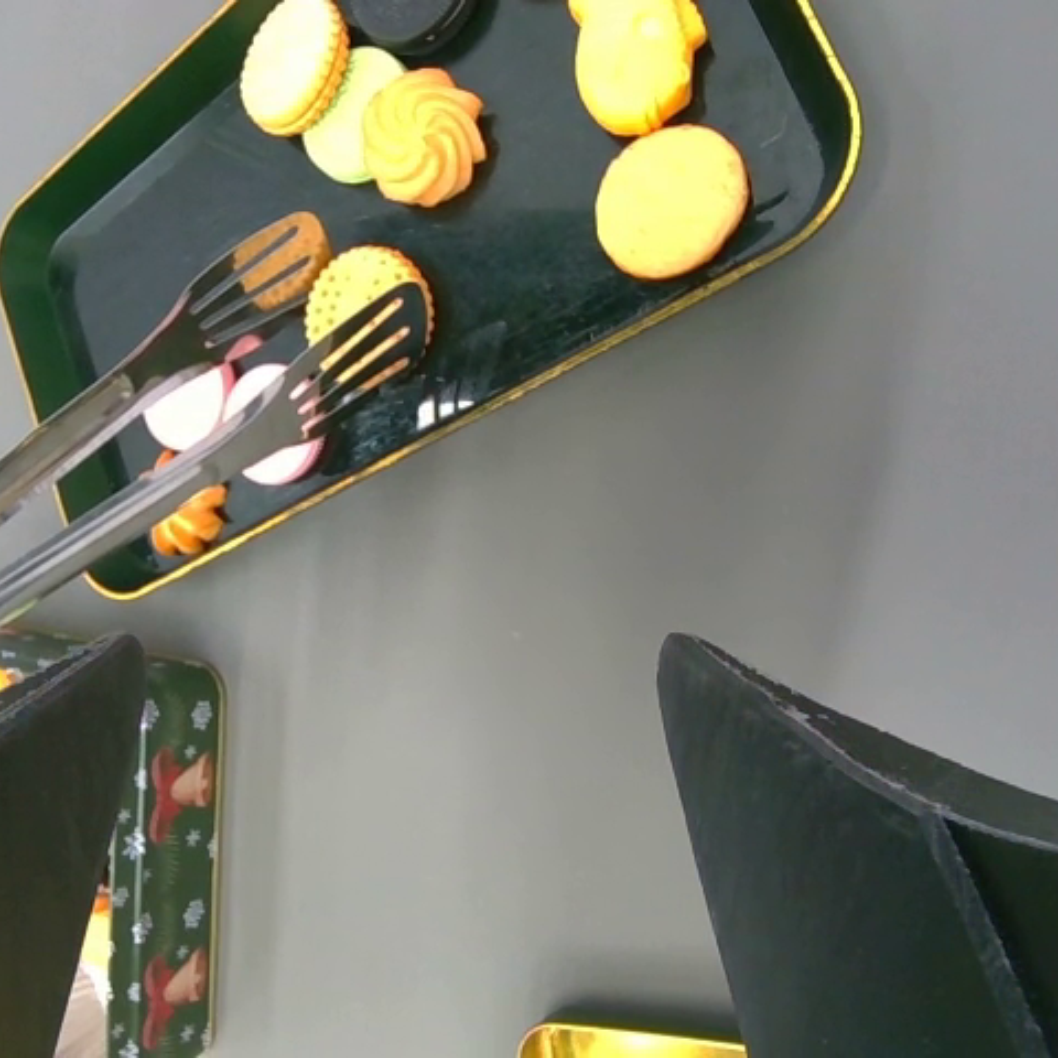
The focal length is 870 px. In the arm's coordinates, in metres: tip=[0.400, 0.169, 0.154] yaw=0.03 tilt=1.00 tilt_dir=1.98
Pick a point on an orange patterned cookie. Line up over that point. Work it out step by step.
Orange patterned cookie: at (424, 144)
Going straight down, the gripper lands at: (620, 613)
Offset right in the picture ~ -0.056 m
Offset up in the picture ~ 0.149 m
Picture right, in the arm's axes = (cos(yaw), sin(yaw)) = (cos(0.03), sin(0.03)) = (1.000, 0.030)
Picture up, in the arm's axes = (-sin(yaw), cos(yaw)) = (-0.030, 1.000)
Move = offset right * picture right + offset up * picture up = -0.056 * (1.000, 0.030) + 0.149 * (-0.030, 1.000) = (-0.060, 0.147) m
Target = tip + move = (0.400, 0.169) + (-0.060, 0.147) = (0.340, 0.316) m
Distance to move = sqrt((-0.060)**2 + 0.147**2) = 0.159 m
Lined up to begin with (within 0.02 m)? 0.159 >= 0.02, so no
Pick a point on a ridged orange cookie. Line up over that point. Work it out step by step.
Ridged orange cookie: at (296, 60)
Going straight down, the gripper lands at: (620, 613)
Offset right in the picture ~ -0.107 m
Offset up in the picture ~ 0.190 m
Picture right, in the arm's axes = (cos(yaw), sin(yaw)) = (cos(0.03), sin(0.03)) = (1.000, 0.030)
Picture up, in the arm's axes = (-sin(yaw), cos(yaw)) = (-0.030, 1.000)
Move = offset right * picture right + offset up * picture up = -0.107 * (1.000, 0.030) + 0.190 * (-0.030, 1.000) = (-0.113, 0.187) m
Target = tip + move = (0.400, 0.169) + (-0.113, 0.187) = (0.287, 0.356) m
Distance to move = sqrt((-0.113)**2 + 0.187**2) = 0.218 m
Lined up to begin with (within 0.02 m)? 0.218 >= 0.02, so no
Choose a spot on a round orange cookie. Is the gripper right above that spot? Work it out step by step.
Round orange cookie: at (673, 197)
Going straight down, the gripper lands at: (620, 613)
Offset right in the picture ~ 0.021 m
Offset up in the picture ~ 0.120 m
Picture right, in the arm's axes = (cos(yaw), sin(yaw)) = (cos(0.03), sin(0.03)) = (1.000, 0.030)
Picture up, in the arm's axes = (-sin(yaw), cos(yaw)) = (-0.030, 1.000)
Move = offset right * picture right + offset up * picture up = 0.021 * (1.000, 0.030) + 0.120 * (-0.030, 1.000) = (0.017, 0.121) m
Target = tip + move = (0.400, 0.169) + (0.017, 0.121) = (0.417, 0.290) m
Distance to move = sqrt(0.017**2 + 0.121**2) = 0.122 m
Lined up (within 0.02 m)? 0.122 >= 0.02, so no
